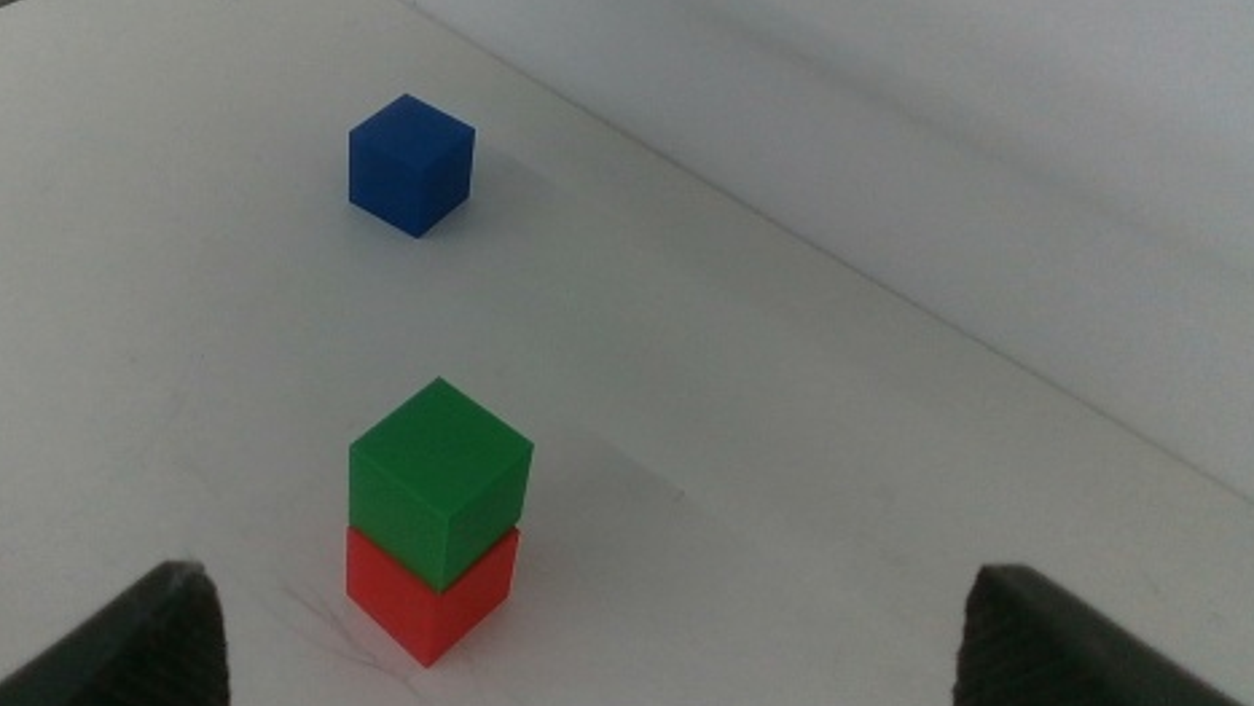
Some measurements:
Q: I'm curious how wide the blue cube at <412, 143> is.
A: 79 millimetres.
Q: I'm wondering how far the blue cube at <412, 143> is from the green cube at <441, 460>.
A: 278 millimetres.
